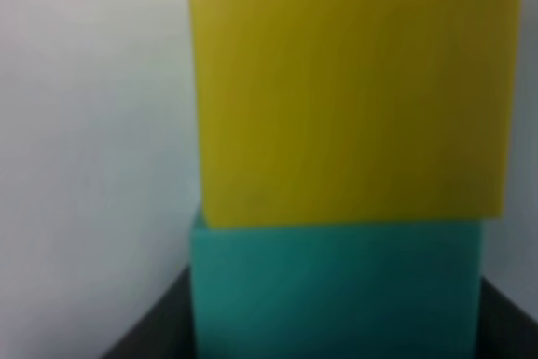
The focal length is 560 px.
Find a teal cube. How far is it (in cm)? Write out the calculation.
Pixel: (335, 289)
Opposite edges: (191, 289), (478, 290)
Span in pixels = √((478 - 191)² + (290 - 289)²) = 287 px
Real span ≈ 4.4 cm
Distance from the camera = focal length · real span / span in pixels = 560 · 4.4 / 287 = 8.6 cm
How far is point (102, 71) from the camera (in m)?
0.108
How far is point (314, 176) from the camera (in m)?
0.082
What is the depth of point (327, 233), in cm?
8.5
